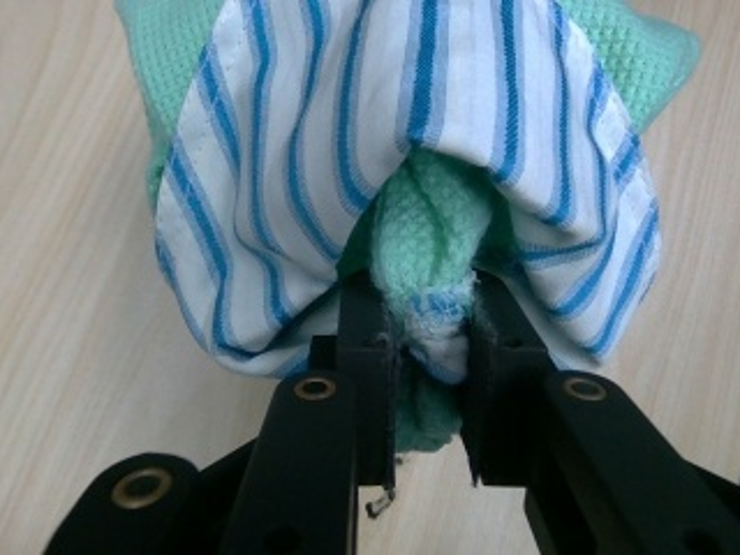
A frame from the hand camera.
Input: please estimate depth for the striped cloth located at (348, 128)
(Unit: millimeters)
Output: 75 millimeters
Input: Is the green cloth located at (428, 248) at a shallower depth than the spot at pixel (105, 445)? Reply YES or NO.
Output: YES
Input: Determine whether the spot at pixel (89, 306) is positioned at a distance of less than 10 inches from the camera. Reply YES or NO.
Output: YES
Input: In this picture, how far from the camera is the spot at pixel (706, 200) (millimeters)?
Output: 230 millimeters
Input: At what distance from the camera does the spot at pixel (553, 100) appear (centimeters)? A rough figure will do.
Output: 8 centimeters
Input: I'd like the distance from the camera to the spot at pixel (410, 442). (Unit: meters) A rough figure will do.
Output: 0.10 meters
